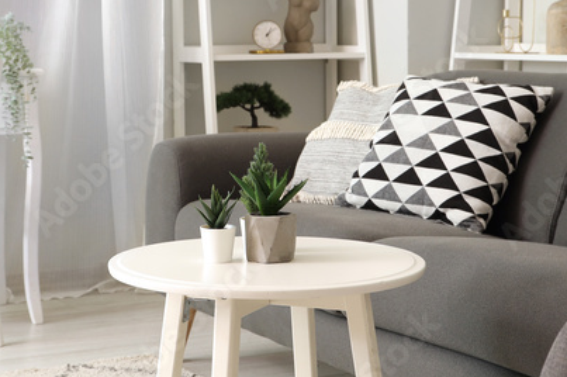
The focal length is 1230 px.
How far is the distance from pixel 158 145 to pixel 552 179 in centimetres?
109

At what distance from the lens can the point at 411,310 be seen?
97.6 inches

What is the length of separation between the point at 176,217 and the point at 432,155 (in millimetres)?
735

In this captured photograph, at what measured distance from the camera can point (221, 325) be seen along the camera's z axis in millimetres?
1806

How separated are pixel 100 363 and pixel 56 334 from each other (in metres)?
0.47

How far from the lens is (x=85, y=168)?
4.37 metres

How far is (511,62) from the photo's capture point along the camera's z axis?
4555 mm

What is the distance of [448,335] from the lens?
2.37 meters

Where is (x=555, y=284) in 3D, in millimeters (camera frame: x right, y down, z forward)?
(483, 171, 2204)

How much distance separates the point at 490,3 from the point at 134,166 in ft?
4.78

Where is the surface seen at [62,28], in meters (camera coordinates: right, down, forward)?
(-0.77, -0.56, 4.26)

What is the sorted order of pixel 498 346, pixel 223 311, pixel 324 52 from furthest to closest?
pixel 324 52 → pixel 498 346 → pixel 223 311

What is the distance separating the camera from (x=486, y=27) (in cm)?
458

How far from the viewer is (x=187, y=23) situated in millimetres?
4623

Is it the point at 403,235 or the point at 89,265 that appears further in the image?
the point at 89,265

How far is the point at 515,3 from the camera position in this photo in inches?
179

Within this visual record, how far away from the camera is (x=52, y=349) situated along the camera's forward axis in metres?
3.56

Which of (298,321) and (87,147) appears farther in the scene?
(87,147)

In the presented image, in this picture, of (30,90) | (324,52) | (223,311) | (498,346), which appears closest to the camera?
(223,311)

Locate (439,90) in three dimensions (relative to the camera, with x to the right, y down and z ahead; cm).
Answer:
(40, -25, 315)

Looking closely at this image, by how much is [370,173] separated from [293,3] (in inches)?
65.8

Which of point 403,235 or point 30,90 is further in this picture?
point 30,90

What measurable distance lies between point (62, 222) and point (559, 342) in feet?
10.4
